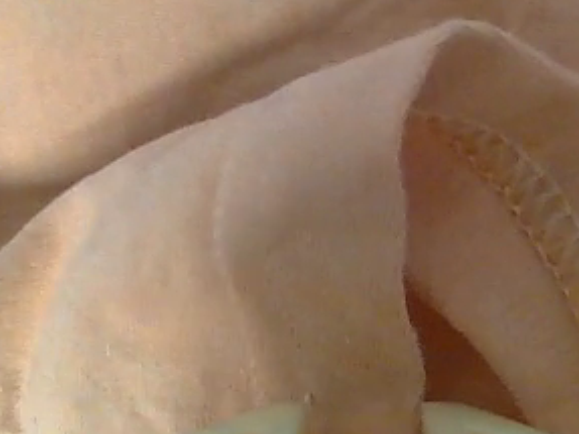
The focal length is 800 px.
distance camera to pixel <485, 152> (inches) = 3.8
pixel <49, 249>–pixel <428, 336> distance (inches) = 2.2
pixel <49, 249> z distance from camera (inches) = 4.6
depth to pixel <210, 412> (inches) = 3.8
distance from camera to pixel <511, 340> (inches) = 3.7
pixel <456, 162> camera distance (inches) = 3.9
pixel <55, 136> depth from viewpoint (inches) = 5.1
